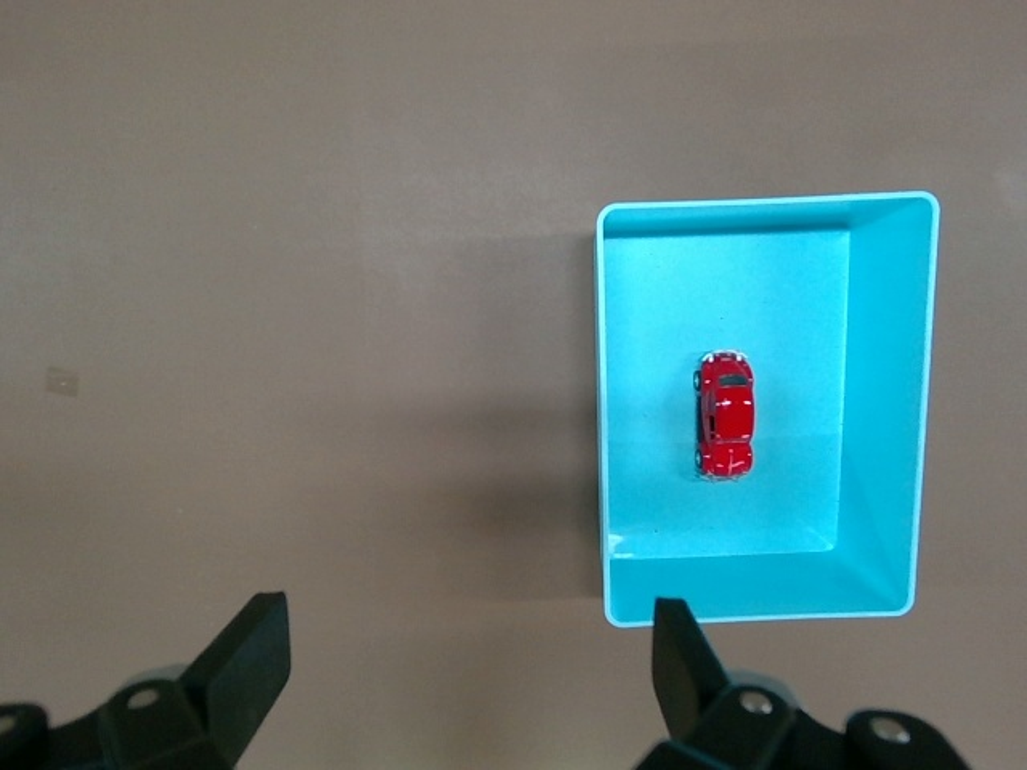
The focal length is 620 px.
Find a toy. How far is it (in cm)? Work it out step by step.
Location: (726, 372)
Edge pixels: (723, 350), (726, 477)
Apparent size = √((726 - 723)² + (477 - 350)²) = 127 px
True size ≈ 10.8 cm
Distance from the camera = focal length × true size / apparent size = 620 × 10.8 / 127 = 52.7 cm
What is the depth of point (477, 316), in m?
0.54
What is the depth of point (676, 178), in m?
0.52
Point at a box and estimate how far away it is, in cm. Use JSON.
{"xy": [814, 287], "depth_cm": 53.5}
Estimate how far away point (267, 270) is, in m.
0.54
